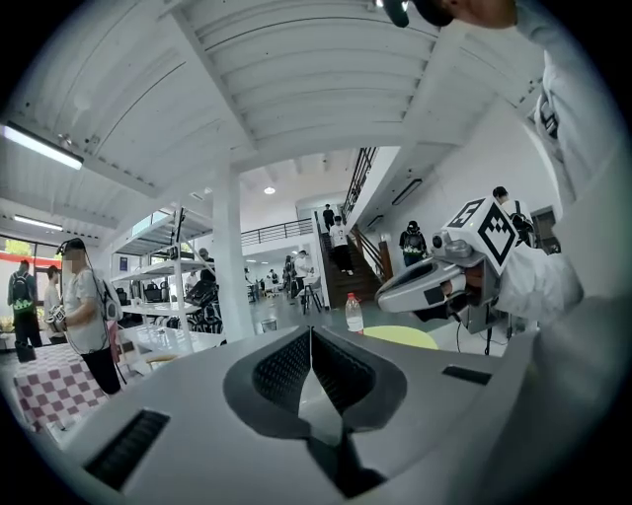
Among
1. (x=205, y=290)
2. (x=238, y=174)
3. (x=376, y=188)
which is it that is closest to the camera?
(x=205, y=290)

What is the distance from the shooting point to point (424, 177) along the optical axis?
2.832 m

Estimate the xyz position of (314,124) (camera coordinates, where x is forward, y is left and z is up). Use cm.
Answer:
(149.1, -0.6, 155.9)

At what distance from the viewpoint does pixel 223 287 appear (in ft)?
4.463

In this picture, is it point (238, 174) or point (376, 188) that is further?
point (376, 188)

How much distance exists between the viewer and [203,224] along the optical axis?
1.429 m

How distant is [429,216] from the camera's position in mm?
3049

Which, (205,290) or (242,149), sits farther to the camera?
(242,149)

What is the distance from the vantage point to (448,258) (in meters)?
0.149

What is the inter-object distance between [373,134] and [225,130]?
1.767m

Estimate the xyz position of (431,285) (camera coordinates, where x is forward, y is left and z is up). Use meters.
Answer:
(0.139, -0.130, -0.037)

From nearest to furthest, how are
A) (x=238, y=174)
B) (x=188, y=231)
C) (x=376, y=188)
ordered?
(x=188, y=231), (x=238, y=174), (x=376, y=188)

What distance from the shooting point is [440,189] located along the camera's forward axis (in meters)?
2.457

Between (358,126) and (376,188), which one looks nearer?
(358,126)

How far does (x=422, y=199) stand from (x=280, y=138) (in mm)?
3511

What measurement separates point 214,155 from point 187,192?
2.426 feet

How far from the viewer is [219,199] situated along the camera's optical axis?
4.861 ft

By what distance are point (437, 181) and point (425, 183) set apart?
1.423 ft

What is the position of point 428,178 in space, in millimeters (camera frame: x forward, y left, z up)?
(2724, -2623, 1709)

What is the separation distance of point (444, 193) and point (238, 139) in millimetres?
3766

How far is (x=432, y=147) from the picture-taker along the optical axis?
6.222 ft

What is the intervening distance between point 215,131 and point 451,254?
221.3 centimetres

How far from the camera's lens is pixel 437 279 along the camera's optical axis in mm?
134
